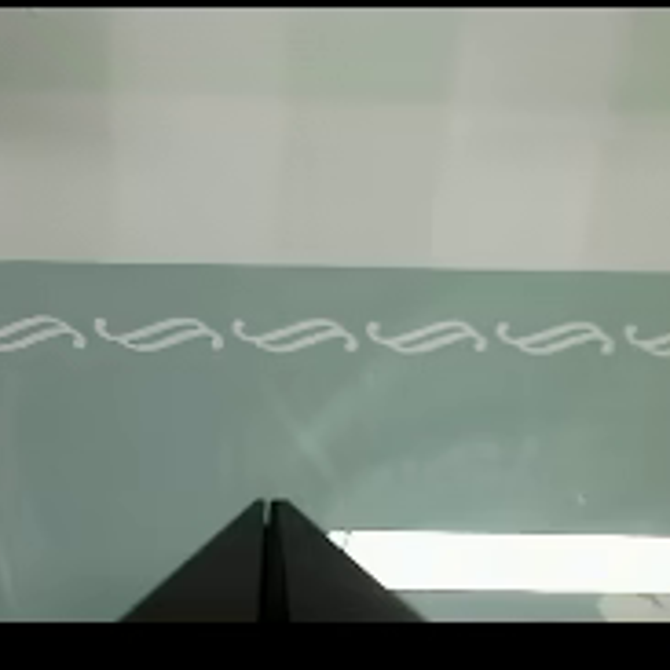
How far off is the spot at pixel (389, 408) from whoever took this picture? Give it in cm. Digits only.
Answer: 25.5
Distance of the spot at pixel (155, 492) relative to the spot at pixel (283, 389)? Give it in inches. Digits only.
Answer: 2.0
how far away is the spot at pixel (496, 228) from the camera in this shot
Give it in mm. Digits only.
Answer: 240
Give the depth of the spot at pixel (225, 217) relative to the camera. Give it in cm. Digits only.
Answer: 22.5
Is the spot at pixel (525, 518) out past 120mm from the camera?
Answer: Yes
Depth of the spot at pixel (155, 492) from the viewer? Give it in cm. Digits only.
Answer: 25.1
